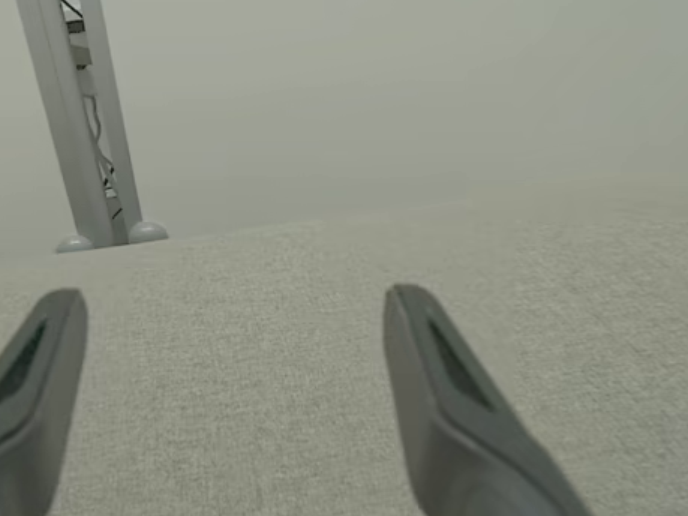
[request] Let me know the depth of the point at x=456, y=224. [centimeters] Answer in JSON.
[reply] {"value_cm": 42.3}
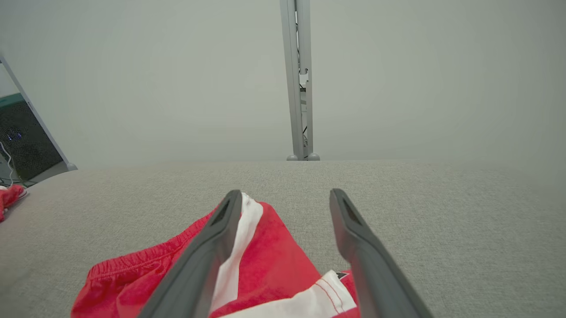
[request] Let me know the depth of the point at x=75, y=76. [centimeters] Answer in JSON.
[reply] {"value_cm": 69.1}
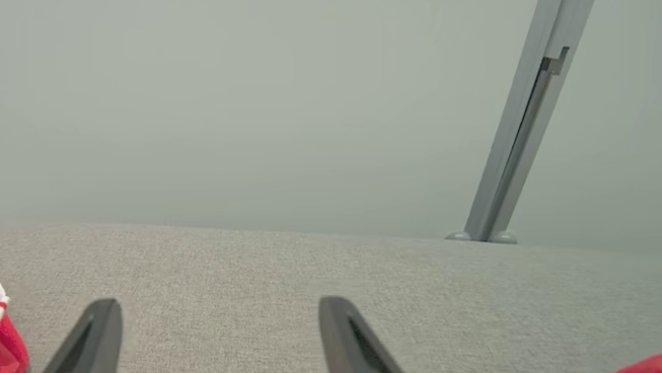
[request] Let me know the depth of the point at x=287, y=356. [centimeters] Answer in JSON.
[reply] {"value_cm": 27.5}
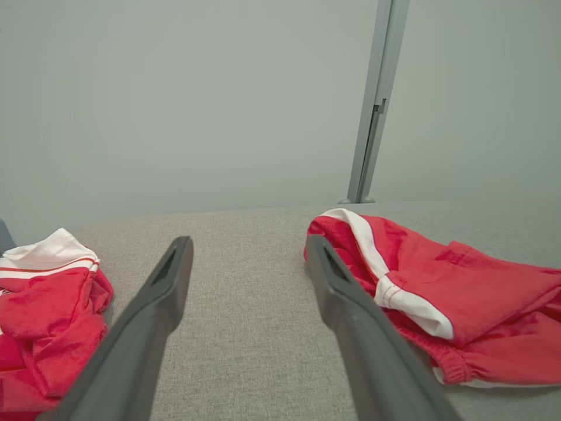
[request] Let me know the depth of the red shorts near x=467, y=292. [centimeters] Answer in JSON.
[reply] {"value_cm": 24.1}
